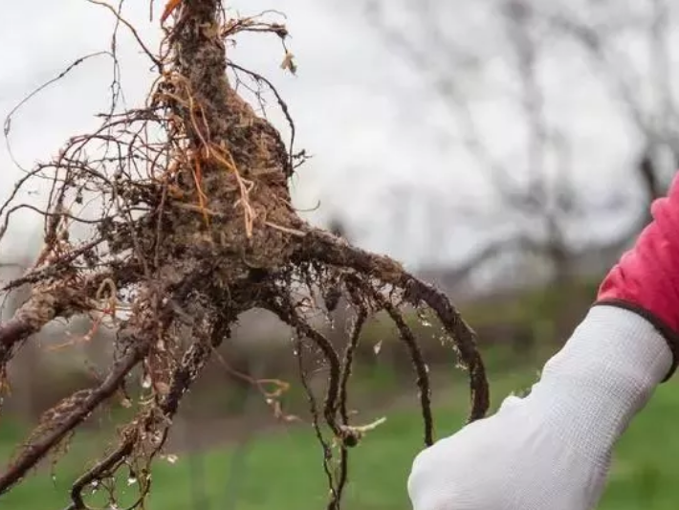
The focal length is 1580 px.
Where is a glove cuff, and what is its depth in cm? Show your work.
Position in the image: (600, 380)
Endpoints: (561, 437), (642, 317)
Apparent span = √((642 − 561)² + (437 − 317)²) = 145 px
True span ≈ 7.0 cm
Depth = focal length × true span ÷ apparent span = 1580 × 7.0 ÷ 145 = 76.3 cm
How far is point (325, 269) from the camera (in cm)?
81.3
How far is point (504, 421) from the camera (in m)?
0.776
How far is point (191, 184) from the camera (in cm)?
78.0
